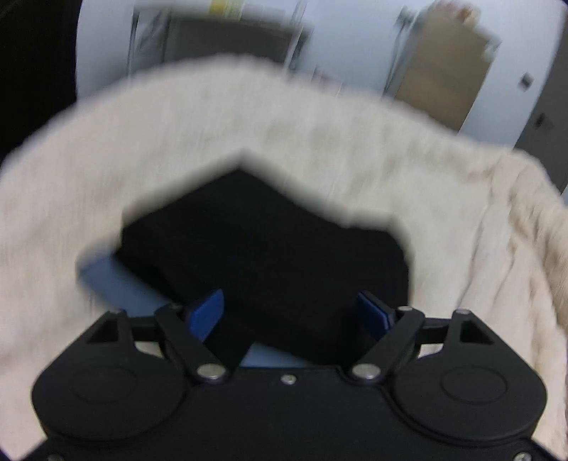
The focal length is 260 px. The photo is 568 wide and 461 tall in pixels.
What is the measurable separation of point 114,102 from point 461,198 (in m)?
0.626

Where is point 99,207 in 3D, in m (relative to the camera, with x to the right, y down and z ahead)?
(-0.176, -0.024, 0.192)

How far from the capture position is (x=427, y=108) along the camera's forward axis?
102.2 cm

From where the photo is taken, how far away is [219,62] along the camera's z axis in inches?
26.00

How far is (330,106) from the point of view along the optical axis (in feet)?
1.583

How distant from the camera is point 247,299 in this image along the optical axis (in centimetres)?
14.3

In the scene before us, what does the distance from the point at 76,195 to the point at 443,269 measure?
0.404 metres

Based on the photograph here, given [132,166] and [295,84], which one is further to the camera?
[295,84]

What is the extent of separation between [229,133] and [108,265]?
0.236 metres

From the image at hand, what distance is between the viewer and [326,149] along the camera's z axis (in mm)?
351

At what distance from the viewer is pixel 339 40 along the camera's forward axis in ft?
3.910

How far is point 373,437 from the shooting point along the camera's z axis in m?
0.038

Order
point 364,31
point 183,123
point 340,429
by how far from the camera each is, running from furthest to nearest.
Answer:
point 364,31, point 183,123, point 340,429

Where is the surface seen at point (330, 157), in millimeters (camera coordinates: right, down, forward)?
(51, -103, 340)

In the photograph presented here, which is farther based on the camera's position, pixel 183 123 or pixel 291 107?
pixel 291 107

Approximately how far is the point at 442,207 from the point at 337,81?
1.313 m

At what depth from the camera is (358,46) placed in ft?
3.920

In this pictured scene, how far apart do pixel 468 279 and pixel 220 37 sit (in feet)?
5.662

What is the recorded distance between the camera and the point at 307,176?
0.977ft

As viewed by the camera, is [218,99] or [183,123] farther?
[218,99]

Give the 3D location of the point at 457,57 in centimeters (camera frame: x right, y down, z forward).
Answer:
(74.8, -79.9, 81.1)

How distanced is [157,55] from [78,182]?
69.92 inches

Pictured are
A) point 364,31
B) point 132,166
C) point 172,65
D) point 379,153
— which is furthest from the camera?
point 172,65
